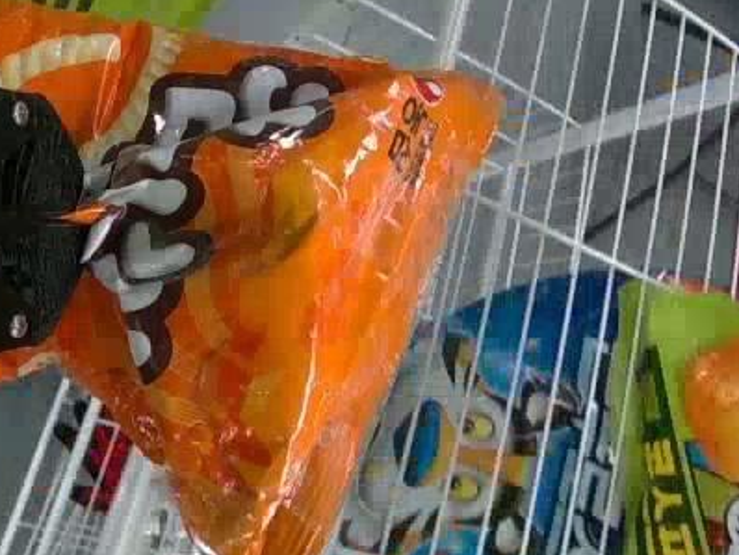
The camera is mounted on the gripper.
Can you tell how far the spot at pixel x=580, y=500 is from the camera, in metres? The spot at pixel x=580, y=500 sits about 0.430 metres away.
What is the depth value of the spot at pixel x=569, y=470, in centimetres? Depth: 43.9 centimetres.
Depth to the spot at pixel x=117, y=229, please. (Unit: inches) Maybe 6.1 inches.
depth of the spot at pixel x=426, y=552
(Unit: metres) Looks like 0.451 metres.
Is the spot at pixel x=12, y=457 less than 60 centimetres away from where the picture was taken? No.
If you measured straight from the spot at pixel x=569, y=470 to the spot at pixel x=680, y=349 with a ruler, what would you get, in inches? Roughly 4.5 inches.
